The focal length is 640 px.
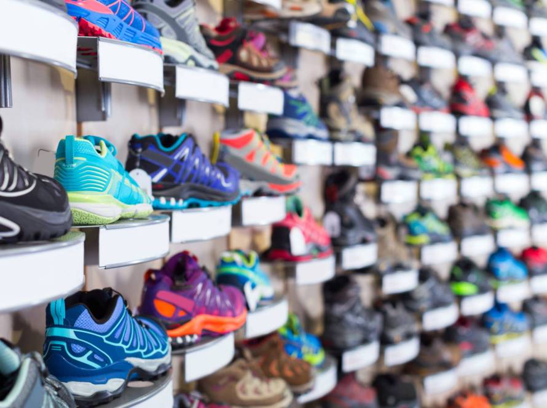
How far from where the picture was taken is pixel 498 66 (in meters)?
4.11

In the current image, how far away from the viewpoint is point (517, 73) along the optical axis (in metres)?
4.20

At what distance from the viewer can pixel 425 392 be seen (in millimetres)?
3838

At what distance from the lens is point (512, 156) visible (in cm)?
421

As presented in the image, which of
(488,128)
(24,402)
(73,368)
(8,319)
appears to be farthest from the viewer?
(488,128)

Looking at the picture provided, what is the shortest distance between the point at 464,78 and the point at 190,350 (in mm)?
2889

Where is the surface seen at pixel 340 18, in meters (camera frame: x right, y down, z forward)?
(0.28, -0.77, 2.65)

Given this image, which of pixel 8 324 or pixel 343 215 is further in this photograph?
pixel 343 215

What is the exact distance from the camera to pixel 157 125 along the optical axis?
2.25 metres

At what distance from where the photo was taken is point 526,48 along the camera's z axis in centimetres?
452

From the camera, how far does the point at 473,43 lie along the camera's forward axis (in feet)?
12.9

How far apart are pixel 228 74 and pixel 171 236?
76 centimetres

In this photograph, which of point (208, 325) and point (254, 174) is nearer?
point (208, 325)

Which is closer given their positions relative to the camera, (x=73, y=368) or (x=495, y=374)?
(x=73, y=368)

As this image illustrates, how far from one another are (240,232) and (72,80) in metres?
1.08

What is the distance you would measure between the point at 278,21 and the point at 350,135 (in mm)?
668

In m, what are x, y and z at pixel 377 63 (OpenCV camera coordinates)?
(0.58, -0.78, 3.57)

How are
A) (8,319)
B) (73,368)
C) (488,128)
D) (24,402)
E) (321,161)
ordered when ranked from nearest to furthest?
(24,402) < (73,368) < (8,319) < (321,161) < (488,128)

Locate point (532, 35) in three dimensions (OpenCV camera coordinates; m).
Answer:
(1.89, -1.23, 4.68)

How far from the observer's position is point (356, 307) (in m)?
3.05

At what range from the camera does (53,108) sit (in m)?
1.80

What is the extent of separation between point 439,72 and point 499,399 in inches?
80.8

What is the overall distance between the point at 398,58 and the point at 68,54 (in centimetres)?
294
